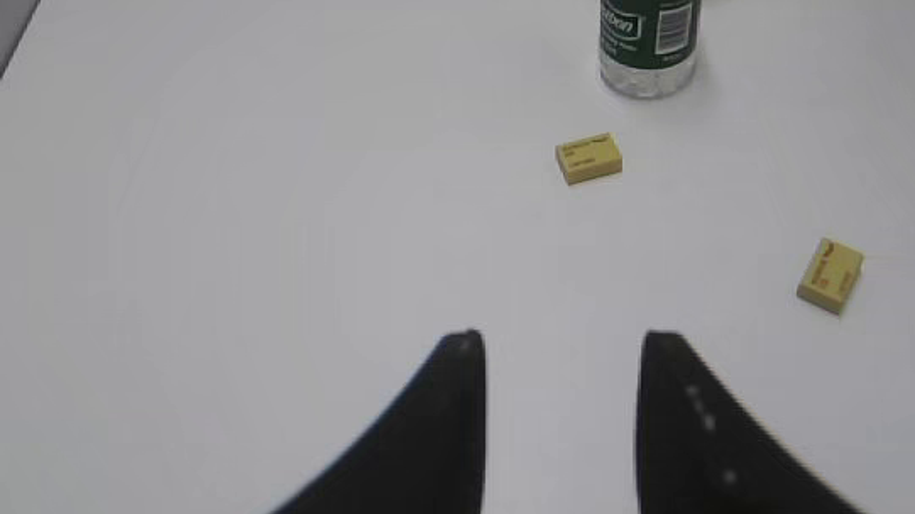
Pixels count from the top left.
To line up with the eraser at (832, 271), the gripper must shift right.
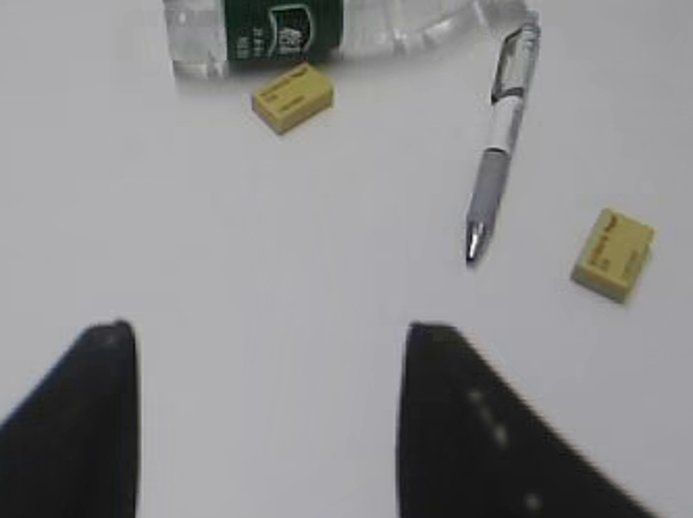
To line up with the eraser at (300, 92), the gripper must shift right.
